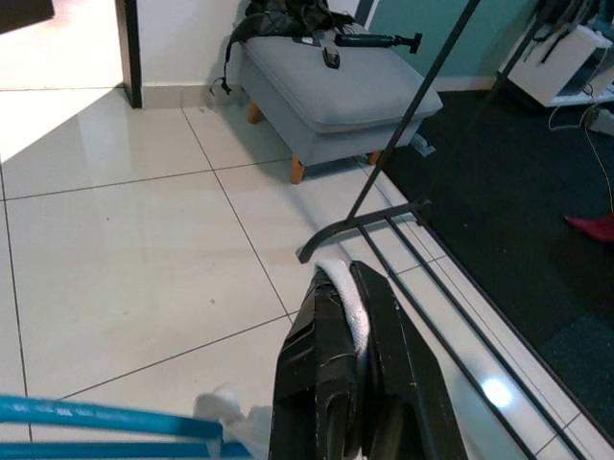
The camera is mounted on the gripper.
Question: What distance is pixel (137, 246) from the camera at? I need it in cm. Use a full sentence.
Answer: Looking through the camera, pixel (137, 246) is about 92.4 cm away.

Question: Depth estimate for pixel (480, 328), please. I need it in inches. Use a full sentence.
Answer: The camera is separated from pixel (480, 328) by 39.7 in.

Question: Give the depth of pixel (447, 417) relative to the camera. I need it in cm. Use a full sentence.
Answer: The range from the camera to pixel (447, 417) is 6.4 cm.

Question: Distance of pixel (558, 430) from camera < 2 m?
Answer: yes

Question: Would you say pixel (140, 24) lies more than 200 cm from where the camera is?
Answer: no

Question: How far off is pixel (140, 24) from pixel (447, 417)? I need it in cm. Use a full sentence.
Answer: Measured point to point, pixel (447, 417) and pixel (140, 24) are 124.0 cm apart.

